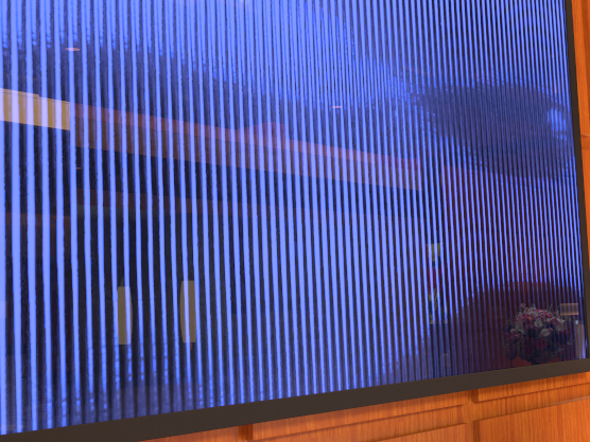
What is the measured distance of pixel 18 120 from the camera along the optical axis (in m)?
1.51

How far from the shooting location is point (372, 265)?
210cm

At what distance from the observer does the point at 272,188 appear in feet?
6.22

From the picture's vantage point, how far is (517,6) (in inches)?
105

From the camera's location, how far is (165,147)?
1.71 metres

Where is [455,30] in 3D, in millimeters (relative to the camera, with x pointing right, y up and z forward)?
(420, 500, 2434)

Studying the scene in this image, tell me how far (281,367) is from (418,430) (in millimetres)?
568

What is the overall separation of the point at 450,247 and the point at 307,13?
691mm

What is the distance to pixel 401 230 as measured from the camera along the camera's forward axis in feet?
7.16

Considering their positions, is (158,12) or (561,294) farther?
(561,294)

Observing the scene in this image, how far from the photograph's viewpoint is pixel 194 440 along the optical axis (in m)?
1.76

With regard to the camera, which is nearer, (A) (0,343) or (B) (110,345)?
(A) (0,343)

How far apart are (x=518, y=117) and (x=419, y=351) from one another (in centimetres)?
82

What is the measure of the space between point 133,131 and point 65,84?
146 mm

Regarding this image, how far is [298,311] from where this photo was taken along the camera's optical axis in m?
1.91

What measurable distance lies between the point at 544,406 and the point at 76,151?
5.53 ft

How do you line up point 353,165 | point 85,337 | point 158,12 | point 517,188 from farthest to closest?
point 517,188, point 353,165, point 158,12, point 85,337

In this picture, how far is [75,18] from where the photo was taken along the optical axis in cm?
161

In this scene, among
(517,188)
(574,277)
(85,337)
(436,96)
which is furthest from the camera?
(574,277)

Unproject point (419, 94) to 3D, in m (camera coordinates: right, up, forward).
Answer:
(0.31, 0.31, 2.29)

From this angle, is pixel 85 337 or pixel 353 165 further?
pixel 353 165

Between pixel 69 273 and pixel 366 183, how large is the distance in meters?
0.78

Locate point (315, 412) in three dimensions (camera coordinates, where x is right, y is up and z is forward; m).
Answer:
(0.04, -0.39, 1.91)
